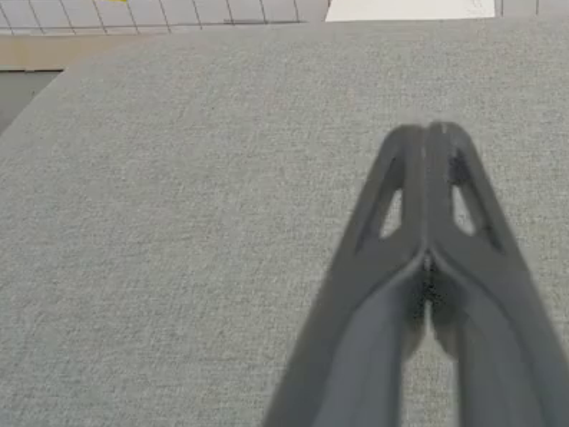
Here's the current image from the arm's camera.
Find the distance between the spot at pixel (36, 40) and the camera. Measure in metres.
1.156m
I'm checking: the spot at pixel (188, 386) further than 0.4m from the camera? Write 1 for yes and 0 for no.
0
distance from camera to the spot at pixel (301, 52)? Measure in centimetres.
45.0cm
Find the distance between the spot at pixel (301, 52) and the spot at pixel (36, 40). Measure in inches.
32.6in
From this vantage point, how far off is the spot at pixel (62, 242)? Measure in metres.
0.360m
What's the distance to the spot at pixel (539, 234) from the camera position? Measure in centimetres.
29.4cm
